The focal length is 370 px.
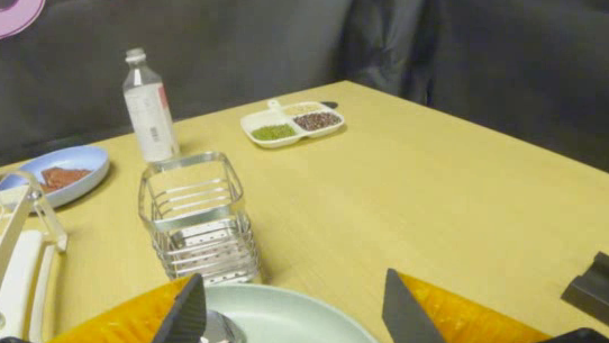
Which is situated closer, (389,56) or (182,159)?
(182,159)

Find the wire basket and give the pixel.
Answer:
(197, 219)

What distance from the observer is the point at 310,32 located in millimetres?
879

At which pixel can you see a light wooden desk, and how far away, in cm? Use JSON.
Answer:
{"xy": [470, 191], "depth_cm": 38.6}

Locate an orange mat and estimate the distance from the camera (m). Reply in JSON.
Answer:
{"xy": [470, 321], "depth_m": 0.104}

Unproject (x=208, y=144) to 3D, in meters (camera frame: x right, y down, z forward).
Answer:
(-0.166, -0.052, 0.619)

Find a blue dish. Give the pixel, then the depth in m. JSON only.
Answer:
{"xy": [65, 171], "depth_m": 0.533}

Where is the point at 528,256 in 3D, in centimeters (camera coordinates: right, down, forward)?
(19.7, 9.1, 27.4)

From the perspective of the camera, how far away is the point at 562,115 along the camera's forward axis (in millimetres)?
771

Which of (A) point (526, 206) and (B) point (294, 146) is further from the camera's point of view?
(B) point (294, 146)

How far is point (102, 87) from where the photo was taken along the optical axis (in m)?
0.790

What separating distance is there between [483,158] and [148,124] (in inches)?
18.94

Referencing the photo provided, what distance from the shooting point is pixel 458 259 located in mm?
292

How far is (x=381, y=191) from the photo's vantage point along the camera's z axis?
0.416m

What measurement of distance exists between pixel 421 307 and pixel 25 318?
307mm

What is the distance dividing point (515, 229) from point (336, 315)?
7.96 inches

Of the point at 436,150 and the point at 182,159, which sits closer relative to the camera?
the point at 182,159

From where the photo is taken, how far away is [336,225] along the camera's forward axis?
36.7 centimetres

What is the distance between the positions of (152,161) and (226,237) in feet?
1.080

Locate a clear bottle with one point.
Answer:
(148, 107)

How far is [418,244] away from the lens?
0.321m

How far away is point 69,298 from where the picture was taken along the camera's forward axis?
10.97 inches
